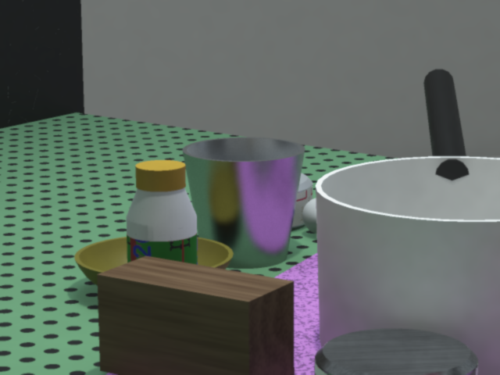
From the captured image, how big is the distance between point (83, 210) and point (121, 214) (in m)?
0.035

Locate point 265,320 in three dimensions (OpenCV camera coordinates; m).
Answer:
(0.008, 0.072, 0.903)

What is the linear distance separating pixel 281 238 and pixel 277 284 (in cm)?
25.5

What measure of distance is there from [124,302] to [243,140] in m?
0.308

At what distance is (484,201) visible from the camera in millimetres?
1060

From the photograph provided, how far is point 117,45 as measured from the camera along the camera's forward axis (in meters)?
4.571

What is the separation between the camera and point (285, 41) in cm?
472.3

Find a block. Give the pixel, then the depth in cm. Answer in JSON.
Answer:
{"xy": [194, 320], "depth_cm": 90.9}

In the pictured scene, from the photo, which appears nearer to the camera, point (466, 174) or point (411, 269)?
point (411, 269)

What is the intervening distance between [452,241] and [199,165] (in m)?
0.292

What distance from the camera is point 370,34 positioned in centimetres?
480.0

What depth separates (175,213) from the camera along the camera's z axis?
99.5 cm

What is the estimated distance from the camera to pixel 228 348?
900 mm

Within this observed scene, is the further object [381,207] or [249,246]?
[249,246]

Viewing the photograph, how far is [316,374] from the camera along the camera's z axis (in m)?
0.871

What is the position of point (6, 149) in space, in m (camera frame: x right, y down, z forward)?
(-0.229, -0.036, 1.578)

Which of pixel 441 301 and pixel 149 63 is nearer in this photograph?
pixel 441 301

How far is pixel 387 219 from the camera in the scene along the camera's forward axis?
35.89 inches
